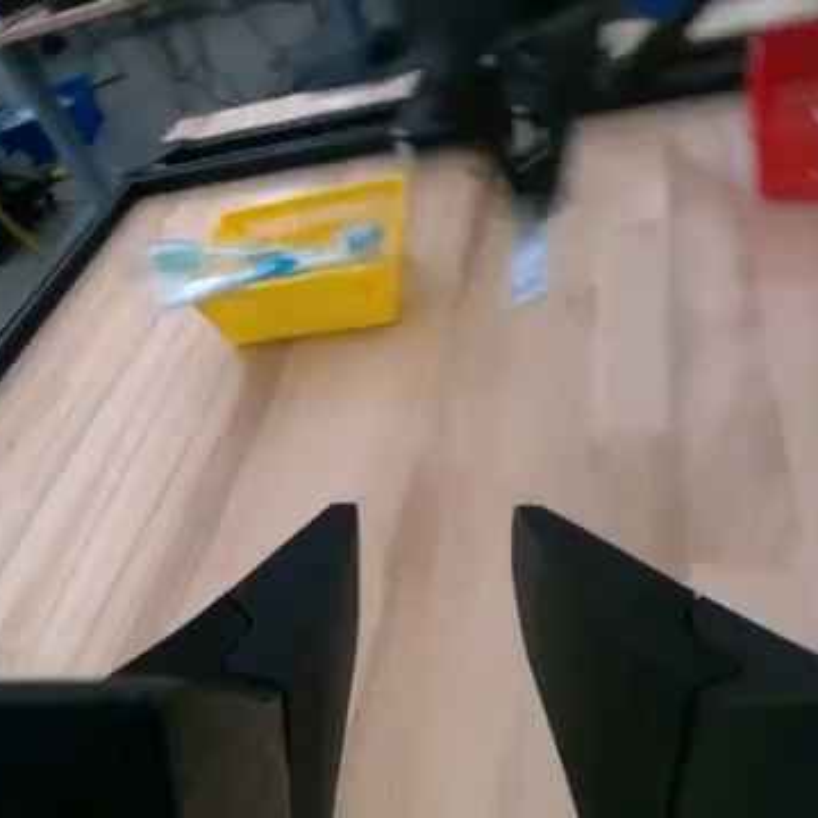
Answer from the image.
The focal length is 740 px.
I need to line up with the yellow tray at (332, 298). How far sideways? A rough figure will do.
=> 0.04 m to the left
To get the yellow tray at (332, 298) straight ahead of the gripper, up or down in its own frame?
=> down
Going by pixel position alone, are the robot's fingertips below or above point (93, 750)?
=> above
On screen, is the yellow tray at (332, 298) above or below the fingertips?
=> above
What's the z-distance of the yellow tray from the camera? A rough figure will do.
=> 0.49 m
